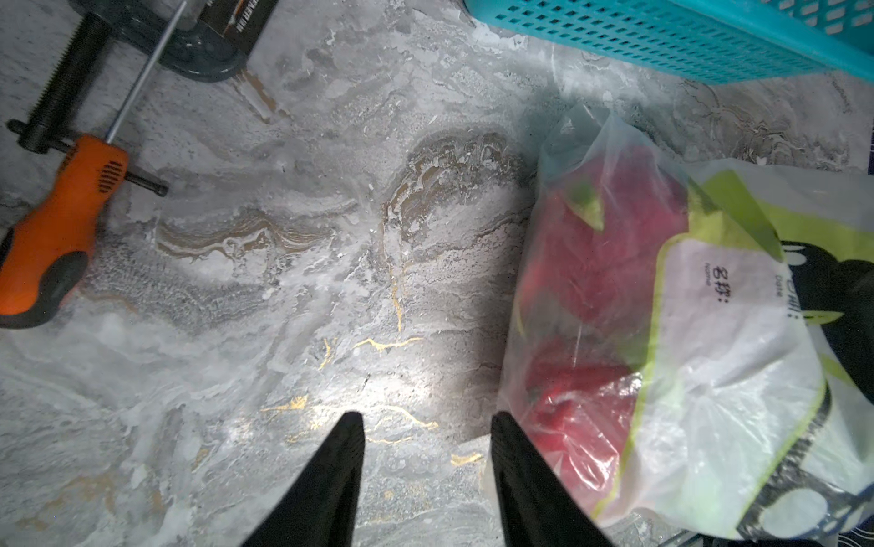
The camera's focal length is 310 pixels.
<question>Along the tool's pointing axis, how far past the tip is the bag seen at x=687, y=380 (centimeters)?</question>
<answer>3.4 cm</answer>
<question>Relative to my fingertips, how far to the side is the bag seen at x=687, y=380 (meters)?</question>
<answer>right by 0.112 m</answer>
